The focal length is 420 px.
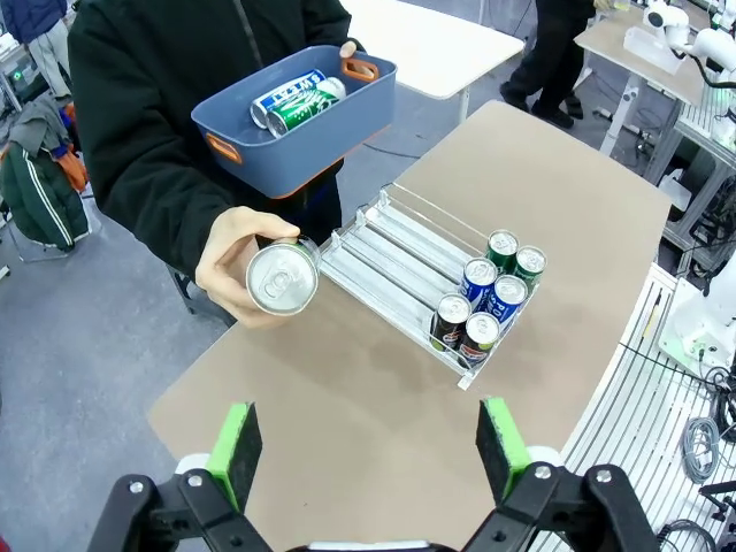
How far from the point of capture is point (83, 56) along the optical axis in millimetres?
447

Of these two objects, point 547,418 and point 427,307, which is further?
point 427,307

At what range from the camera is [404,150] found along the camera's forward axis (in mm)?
2278

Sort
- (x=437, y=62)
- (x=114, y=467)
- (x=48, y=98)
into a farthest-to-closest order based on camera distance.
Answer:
(x=48, y=98), (x=114, y=467), (x=437, y=62)

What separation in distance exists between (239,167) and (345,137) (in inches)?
5.98

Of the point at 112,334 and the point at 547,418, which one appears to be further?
the point at 112,334

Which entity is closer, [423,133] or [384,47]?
[384,47]

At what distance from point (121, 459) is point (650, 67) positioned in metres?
2.777

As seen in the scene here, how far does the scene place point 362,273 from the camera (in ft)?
2.577

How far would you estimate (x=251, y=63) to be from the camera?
24.11 inches

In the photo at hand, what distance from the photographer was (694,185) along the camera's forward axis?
1762mm

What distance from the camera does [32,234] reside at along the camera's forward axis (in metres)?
1.634

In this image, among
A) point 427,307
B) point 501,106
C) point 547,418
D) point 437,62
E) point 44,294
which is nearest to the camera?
point 547,418

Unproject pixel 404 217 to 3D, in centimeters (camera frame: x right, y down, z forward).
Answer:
(7.1, -12.6, 85.1)

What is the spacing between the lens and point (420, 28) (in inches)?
54.32

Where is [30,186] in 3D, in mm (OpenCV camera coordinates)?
(-1609, -436, 1452)

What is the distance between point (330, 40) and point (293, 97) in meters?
0.212

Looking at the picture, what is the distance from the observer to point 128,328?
1.704 meters

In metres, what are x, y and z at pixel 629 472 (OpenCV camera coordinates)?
(0.540, 0.402, 0.675)

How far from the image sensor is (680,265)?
171.9 centimetres

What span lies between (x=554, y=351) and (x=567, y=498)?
26.32 inches

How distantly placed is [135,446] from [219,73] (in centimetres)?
150.4

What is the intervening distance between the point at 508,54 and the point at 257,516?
5.019 feet
